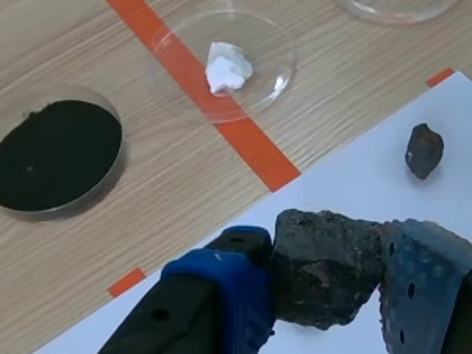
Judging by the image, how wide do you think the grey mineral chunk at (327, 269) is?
~0.025 meters
